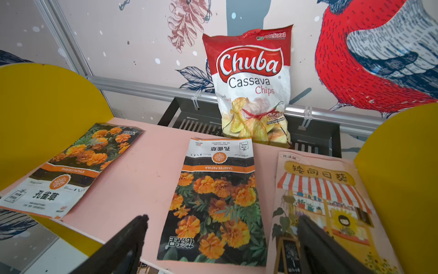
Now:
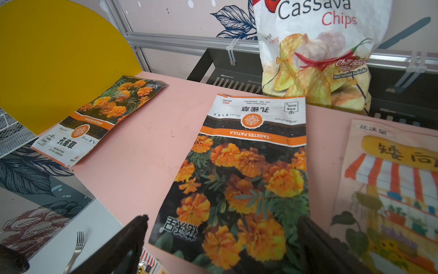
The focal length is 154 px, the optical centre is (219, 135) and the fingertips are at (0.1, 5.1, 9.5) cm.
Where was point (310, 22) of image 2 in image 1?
[248, 91]
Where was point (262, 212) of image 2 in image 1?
[234, 218]
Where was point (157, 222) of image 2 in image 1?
[161, 242]
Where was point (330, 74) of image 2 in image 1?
[265, 121]
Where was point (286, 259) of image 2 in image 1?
[251, 242]
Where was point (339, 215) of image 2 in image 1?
[276, 210]
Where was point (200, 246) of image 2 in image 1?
[198, 250]
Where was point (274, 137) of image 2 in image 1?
[235, 168]
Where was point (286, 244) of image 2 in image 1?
[250, 234]
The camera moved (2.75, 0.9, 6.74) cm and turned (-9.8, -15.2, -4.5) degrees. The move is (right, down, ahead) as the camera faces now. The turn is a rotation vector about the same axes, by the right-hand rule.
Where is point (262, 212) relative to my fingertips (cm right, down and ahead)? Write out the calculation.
In image 1: (234, 218)
Lens distortion: small, but non-square pixels can throw off triangulation
Depth by eye ≈ 11.3 cm
Right of the camera ≈ 3.1 cm
Down from the camera ≈ 5.3 cm
Offset = (right, down, depth) − fingertips = (3.1, 5.3, 11.3) − (0.1, 5.1, 9.5) = (3.0, 0.2, 1.8) cm
Between the fingers? no
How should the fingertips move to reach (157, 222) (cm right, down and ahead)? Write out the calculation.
In image 1: (161, 242)
Lens distortion: small
Corrected for the turn = (161, 242) rotated by (9.8, 15.2, 4.5) degrees = (201, 199)
Shift in x = 201 − 157 = 44 px
Pixels from centre = 201 − 219 = -18 px
Depth = (focal length × move right − pixels from centre × move ahead) / shift = (154 × 2.75 − (-18) × 6.74) / 44 = (423.5 − (-121.32)) / 44 = 544.82 / 44 = 12.4 cm
Right of the camera ≈ -5.1 cm
Down from the camera ≈ 6.5 cm
Offset = (right, down, depth) − fingertips = (-5.1, 6.5, 12.4) − (0.1, 5.1, 9.5) = (-5.2, 1.4, 2.9) cm
Between the fingers? no
